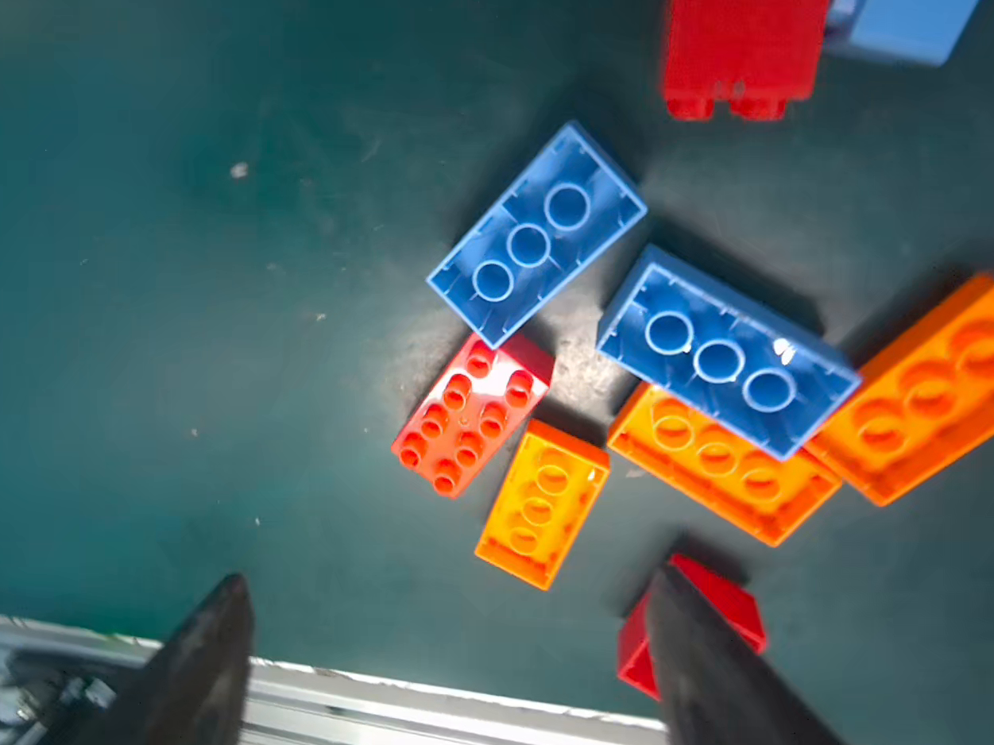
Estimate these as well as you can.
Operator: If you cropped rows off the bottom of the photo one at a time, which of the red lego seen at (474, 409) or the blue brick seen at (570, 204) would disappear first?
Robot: the red lego
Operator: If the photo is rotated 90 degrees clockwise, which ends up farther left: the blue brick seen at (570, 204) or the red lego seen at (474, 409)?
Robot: the red lego
